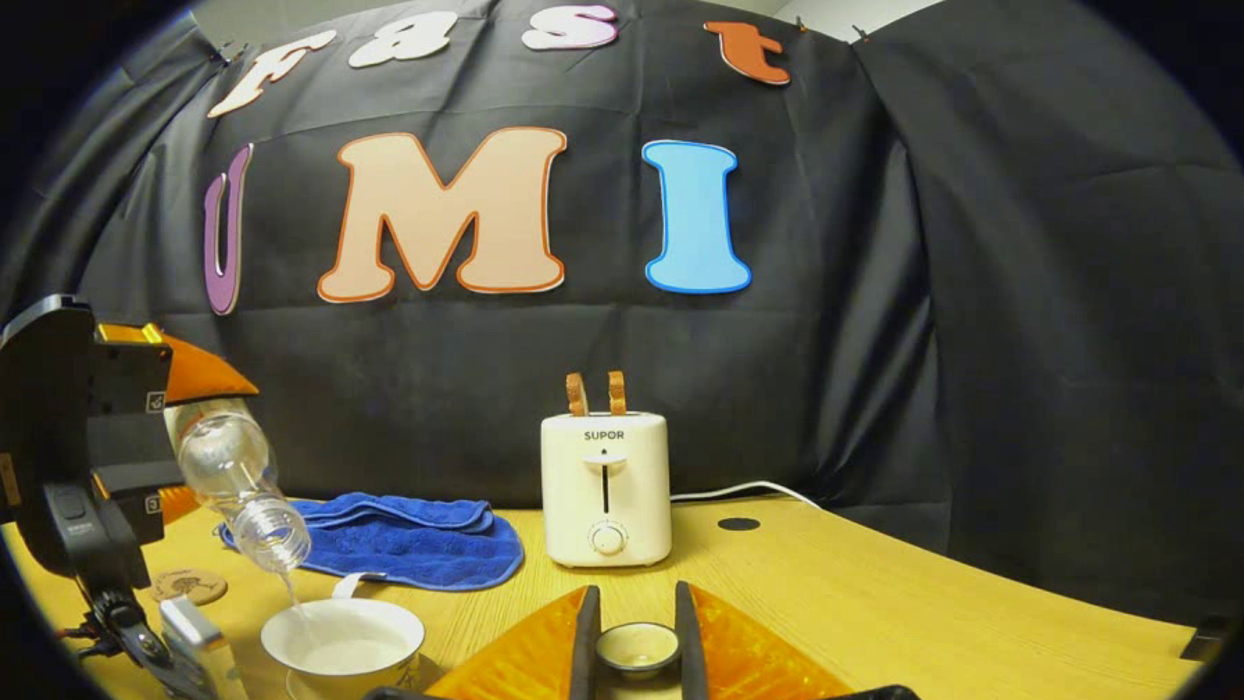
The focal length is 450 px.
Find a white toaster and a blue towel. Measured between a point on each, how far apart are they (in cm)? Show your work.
White toaster: pixel (603, 452), depth ≈ 42.6 cm
Blue towel: pixel (436, 545), depth ≈ 42.6 cm
Difference in the image plane ≈ 22.3 cm
Depth difference = 42.6 - 42.6 = 0.0 cm
Straight-line distance = √(difference in the image plane² + depth difference²) = √(22.3² + 0.0²) = 22.3 cm
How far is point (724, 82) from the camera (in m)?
0.663
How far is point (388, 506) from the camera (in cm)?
43.8
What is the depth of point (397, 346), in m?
0.574
